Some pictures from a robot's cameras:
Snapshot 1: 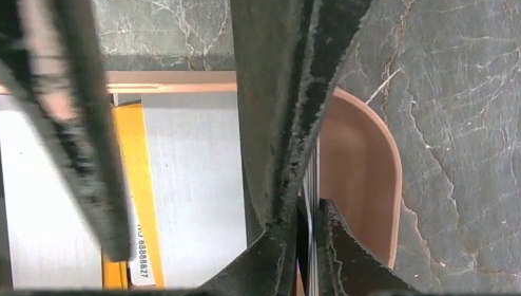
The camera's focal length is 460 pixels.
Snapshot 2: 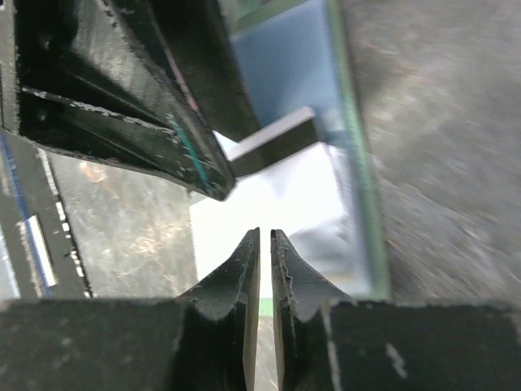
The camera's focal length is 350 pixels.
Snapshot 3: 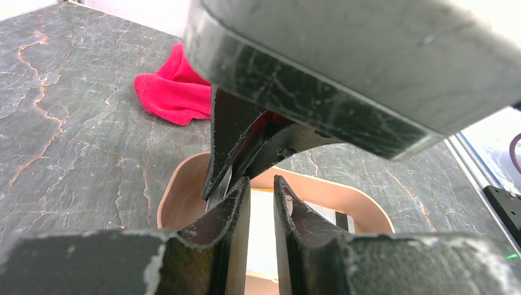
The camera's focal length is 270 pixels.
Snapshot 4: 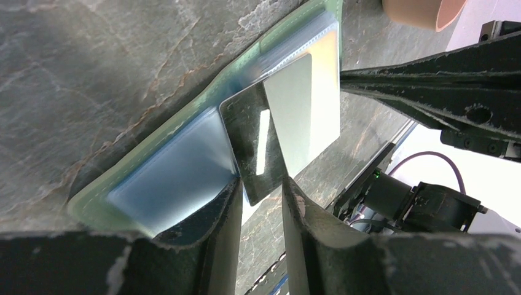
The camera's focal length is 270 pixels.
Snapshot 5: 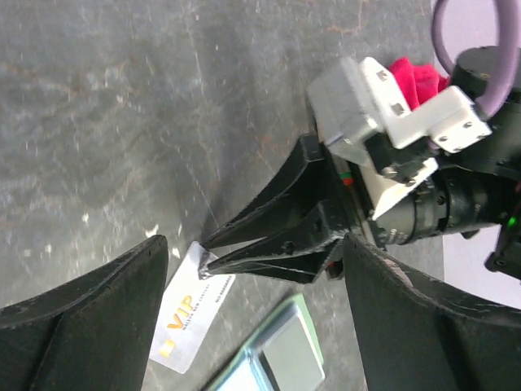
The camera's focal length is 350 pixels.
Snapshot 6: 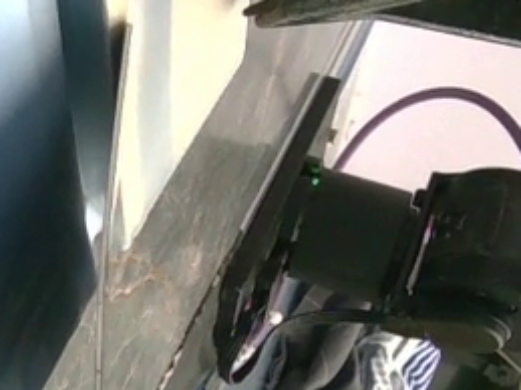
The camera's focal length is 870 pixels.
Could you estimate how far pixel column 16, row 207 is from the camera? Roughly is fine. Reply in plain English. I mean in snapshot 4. I'd estimate 80 mm.
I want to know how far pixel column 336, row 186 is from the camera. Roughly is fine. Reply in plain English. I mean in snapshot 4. Estimated at 340 mm.
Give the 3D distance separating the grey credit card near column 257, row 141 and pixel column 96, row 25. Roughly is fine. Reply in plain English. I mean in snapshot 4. It's about 82 mm.
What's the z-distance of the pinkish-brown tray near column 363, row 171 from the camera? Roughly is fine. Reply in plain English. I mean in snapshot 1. 183 mm or so.
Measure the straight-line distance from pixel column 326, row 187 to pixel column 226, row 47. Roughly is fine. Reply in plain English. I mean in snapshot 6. I get 289 mm.
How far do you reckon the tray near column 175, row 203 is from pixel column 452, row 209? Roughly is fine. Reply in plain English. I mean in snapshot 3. About 350 mm apart.
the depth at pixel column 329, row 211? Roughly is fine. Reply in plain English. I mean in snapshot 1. About 120 mm from the camera.
